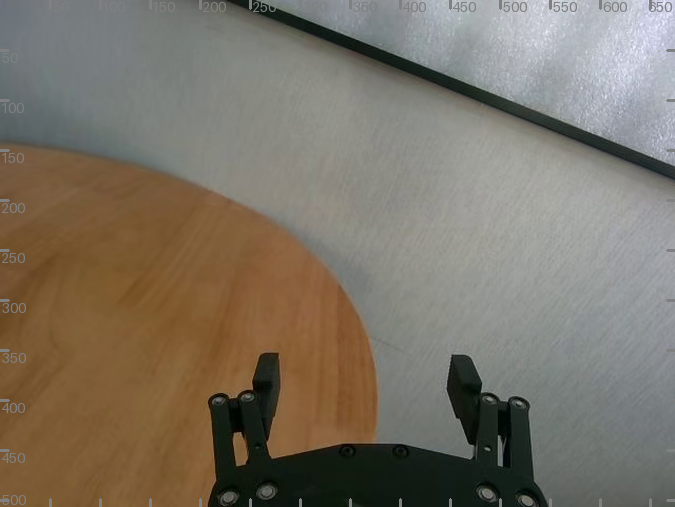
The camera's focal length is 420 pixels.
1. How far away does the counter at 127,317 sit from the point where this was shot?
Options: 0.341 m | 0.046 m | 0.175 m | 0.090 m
0.341 m
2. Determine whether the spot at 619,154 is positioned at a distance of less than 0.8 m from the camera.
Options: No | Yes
Yes
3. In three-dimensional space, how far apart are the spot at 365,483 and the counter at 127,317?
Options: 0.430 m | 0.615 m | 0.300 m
0.300 m
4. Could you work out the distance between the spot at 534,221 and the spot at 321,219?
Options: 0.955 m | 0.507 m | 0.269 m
0.269 m
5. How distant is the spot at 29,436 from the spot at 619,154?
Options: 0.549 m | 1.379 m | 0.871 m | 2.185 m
0.549 m
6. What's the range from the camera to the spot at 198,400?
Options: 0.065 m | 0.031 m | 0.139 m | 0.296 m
0.296 m
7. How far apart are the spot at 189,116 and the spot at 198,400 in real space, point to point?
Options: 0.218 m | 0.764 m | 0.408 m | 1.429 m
0.408 m
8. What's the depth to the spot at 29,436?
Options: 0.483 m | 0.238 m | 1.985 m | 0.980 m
0.238 m
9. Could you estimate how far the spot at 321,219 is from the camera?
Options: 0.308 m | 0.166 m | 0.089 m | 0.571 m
0.571 m
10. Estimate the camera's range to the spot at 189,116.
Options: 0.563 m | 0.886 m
0.563 m
